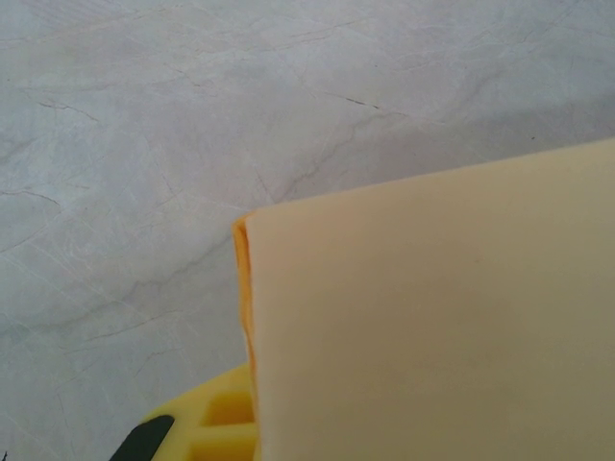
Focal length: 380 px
The direct distance between the surface at 108,379 and the surface at 224,104 works out to 5.6 inches.
Going straight from the surface at 434,141 to the surface at 107,35 covers 8.9 inches.
The camera's distance to the surface at 107,35 comes out to 9.9 inches.
